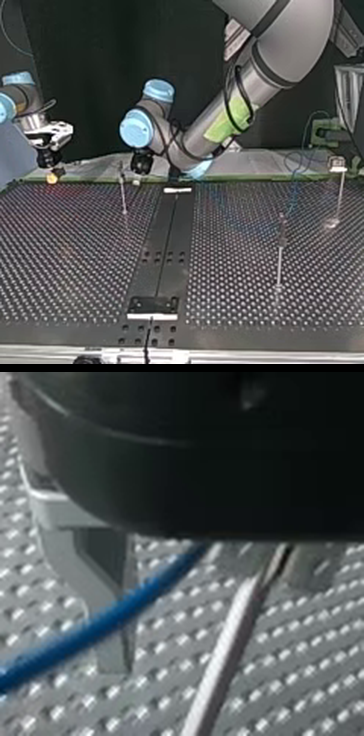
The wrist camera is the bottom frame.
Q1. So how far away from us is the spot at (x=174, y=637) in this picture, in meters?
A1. Roughly 0.385 m from the viewpoint.

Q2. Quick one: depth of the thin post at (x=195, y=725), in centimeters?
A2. Approximately 22.7 cm.

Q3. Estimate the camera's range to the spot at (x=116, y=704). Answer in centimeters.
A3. The depth is 32.6 cm.

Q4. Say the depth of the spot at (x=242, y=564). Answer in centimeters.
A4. Around 20.8 cm.

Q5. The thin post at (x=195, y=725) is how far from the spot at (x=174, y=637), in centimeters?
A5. Approximately 15.8 cm.

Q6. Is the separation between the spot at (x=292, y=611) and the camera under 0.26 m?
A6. no

